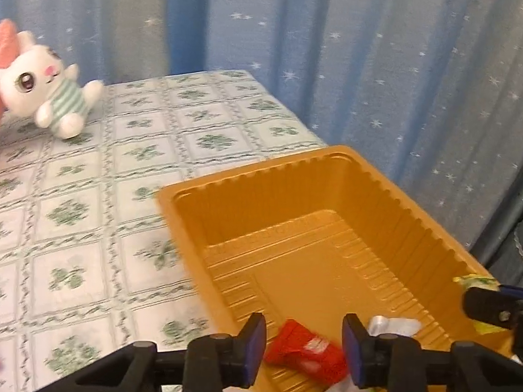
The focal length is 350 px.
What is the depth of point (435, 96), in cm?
91.0
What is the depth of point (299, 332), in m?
0.259
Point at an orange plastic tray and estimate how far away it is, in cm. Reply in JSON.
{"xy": [311, 238], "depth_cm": 36.4}
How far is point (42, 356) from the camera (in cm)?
21.8
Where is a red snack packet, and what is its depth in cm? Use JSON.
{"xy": [298, 348], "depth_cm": 24.6}
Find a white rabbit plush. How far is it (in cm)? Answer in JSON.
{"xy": [37, 85], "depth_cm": 33.8}
